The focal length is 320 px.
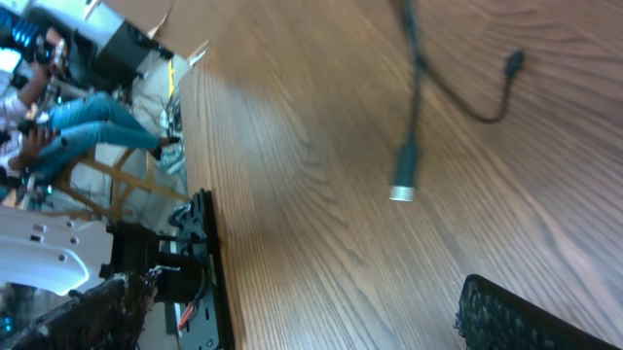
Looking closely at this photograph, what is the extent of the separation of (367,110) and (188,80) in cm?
54.0

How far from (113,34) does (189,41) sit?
319.7cm

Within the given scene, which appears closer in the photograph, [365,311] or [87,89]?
[365,311]

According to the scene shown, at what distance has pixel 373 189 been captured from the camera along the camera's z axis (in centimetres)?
35.5

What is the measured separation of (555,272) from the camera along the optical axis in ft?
0.777

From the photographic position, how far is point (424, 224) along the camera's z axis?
307 mm

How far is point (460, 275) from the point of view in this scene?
27.3 centimetres

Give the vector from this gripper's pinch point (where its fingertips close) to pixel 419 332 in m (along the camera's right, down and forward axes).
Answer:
(0.098, 0.105, 0.182)

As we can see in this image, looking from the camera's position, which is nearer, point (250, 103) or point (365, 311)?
point (365, 311)

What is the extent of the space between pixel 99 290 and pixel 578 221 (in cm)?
30.5

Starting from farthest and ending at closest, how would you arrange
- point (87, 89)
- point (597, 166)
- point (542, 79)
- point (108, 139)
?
point (87, 89)
point (108, 139)
point (542, 79)
point (597, 166)

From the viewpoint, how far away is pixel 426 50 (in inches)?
14.95

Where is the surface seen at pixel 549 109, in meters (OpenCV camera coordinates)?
(0.214, -0.057, 0.278)

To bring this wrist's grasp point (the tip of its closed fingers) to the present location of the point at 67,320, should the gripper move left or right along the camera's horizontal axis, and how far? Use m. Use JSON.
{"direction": "left", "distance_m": 0.049}

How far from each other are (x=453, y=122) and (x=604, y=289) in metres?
0.182

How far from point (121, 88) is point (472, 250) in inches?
154.72

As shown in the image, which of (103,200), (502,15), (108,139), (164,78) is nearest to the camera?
(502,15)

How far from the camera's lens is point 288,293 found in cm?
37.3

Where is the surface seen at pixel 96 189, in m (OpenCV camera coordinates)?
(-1.581, 0.116, 2.337)

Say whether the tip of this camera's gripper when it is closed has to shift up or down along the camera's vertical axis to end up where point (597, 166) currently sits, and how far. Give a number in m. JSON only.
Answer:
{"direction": "up", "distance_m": 0.040}

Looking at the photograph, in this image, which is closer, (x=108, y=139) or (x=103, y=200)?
(x=108, y=139)

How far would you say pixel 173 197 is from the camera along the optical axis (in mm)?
1996

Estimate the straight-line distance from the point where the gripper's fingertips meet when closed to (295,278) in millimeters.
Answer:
294

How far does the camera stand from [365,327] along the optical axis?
12.07 inches

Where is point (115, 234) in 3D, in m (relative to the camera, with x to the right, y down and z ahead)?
(-0.208, 0.066, 0.338)

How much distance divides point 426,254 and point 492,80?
18.8 centimetres

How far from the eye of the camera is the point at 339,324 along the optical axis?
0.323 meters
